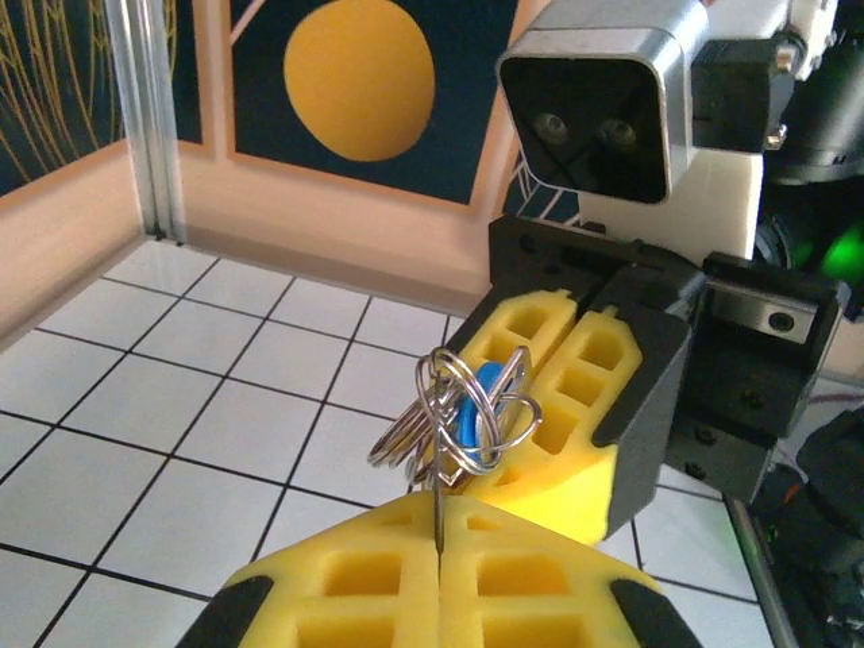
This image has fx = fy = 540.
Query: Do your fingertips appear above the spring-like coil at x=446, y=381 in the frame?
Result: no
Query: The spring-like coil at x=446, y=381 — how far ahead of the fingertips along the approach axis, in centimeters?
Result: 2.0 centimeters
